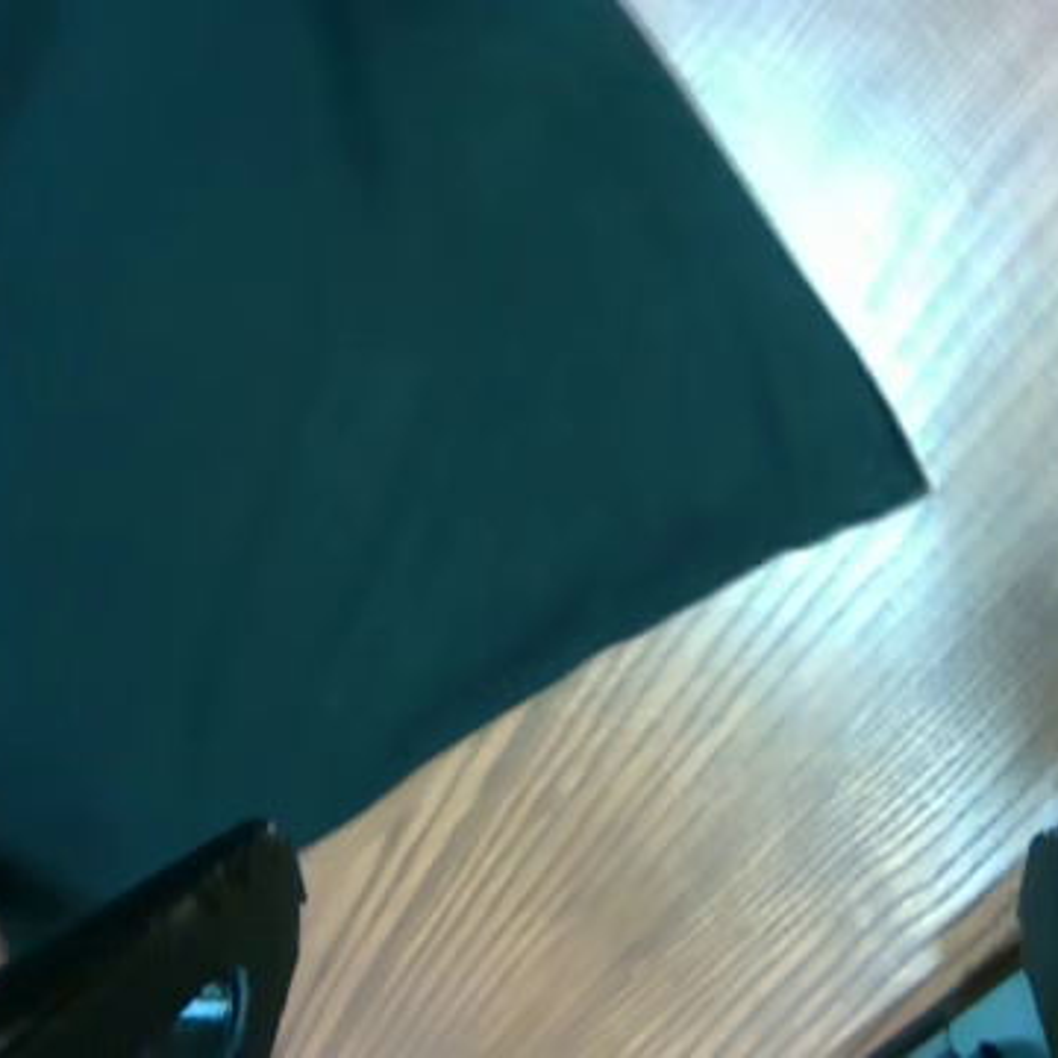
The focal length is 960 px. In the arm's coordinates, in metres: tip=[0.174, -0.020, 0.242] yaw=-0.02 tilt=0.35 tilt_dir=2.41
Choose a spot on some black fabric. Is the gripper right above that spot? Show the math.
Black fabric: at (298, 380)
Going straight down, the gripper lands at: (857, 483)
Error right in the picture ≈ -0.232 m
Error up in the picture ≈ 0.033 m
Picture right, in the arm's axes = (cos(yaw), sin(yaw)) = (cos(-0.02), sin(-0.02)) = (1.000, -0.020)
Picture up, in the arm's axes = (-sin(yaw), cos(yaw)) = (0.020, 1.000)
Move = error right × picture right + error up × picture up = -0.232 × (1.000, -0.020) + 0.033 × (0.020, 1.000) = (-0.231, 0.038) m
Goal = tip + move = (0.174, -0.020) + (-0.231, 0.038) = (-0.057, 0.018) m
Distance to move = √((-0.231)² + 0.038²) = 0.234 m
Lined up (within 0.02 m)? 0.234 ≥ 0.02, so no
